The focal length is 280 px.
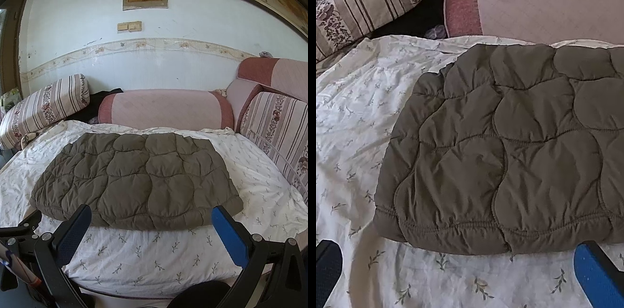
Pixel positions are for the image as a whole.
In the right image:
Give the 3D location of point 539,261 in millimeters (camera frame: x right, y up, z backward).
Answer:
(72, -109, -260)

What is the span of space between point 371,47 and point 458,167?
0.63 m

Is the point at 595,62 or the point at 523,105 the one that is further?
the point at 595,62

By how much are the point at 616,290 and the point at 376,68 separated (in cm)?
73.8

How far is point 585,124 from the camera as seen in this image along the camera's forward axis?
0.28 meters

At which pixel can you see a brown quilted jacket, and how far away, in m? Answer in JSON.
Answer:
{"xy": [572, 149], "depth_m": 0.259}

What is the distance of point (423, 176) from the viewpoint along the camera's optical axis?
272 mm

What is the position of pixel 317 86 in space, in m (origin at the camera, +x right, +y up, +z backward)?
(-0.428, 0.193, -0.672)

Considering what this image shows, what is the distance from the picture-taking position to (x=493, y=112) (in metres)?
0.31

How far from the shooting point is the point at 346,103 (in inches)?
23.58

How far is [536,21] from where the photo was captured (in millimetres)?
657

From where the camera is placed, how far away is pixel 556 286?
23.7 centimetres

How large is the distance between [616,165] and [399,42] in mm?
685

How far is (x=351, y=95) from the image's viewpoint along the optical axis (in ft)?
2.05

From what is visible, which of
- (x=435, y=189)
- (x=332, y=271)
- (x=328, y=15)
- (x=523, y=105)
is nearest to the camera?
(x=332, y=271)

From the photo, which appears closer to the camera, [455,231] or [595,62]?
[455,231]

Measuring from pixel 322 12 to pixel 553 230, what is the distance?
2.573ft

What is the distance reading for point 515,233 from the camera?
233 millimetres
